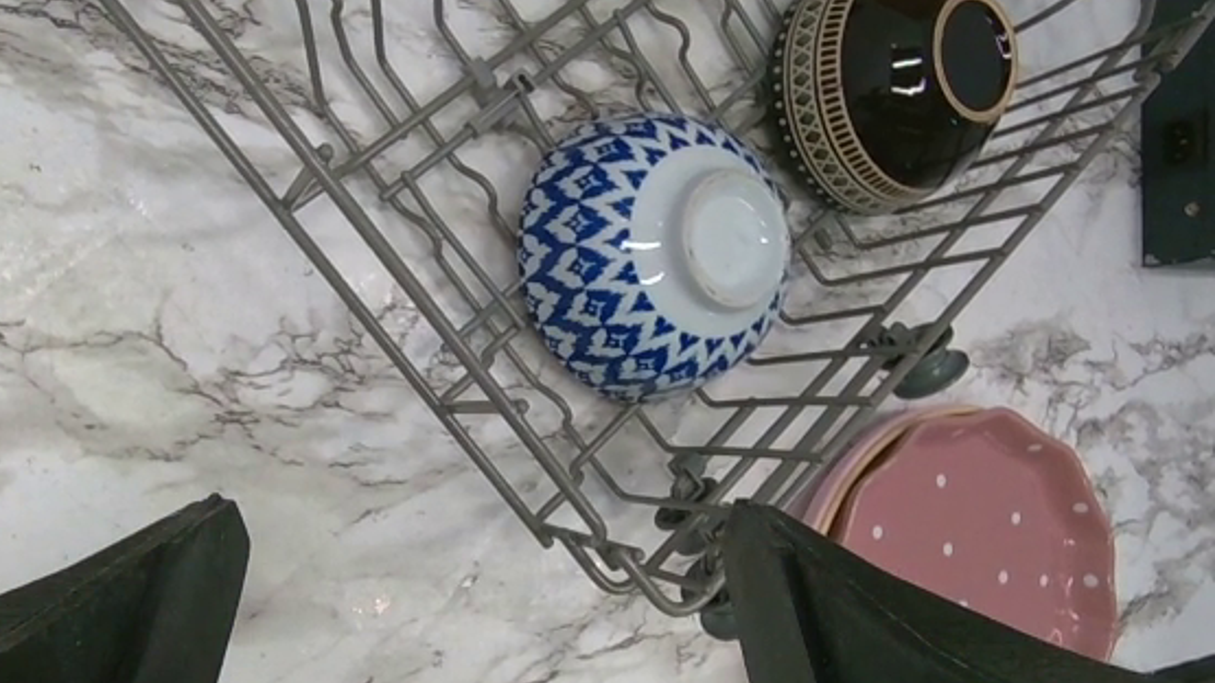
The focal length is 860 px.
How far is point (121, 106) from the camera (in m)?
0.28
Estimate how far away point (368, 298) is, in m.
0.32
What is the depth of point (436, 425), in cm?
33.1
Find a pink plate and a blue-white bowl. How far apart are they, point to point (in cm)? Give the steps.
Pink plate: pixel (979, 508), depth ≈ 42.0 cm
Blue-white bowl: pixel (653, 241), depth ≈ 29.5 cm
Difference across the image ≈ 20.9 cm
Depth difference = 42.0 − 29.5 = 12.5 cm
Total distance = √(difference across the image² + depth difference²) = √(20.9² + 12.5²) = 24.4 cm
